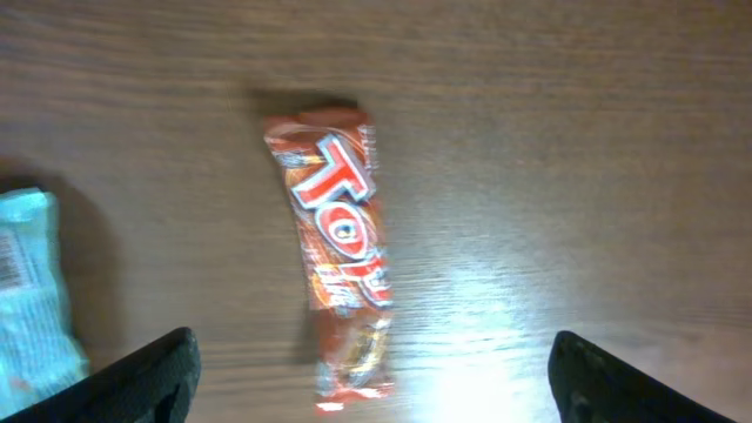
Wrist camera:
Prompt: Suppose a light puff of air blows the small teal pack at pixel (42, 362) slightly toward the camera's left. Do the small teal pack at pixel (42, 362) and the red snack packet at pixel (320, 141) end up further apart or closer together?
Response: further apart

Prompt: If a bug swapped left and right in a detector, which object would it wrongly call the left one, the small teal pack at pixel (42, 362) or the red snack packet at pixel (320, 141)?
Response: the red snack packet

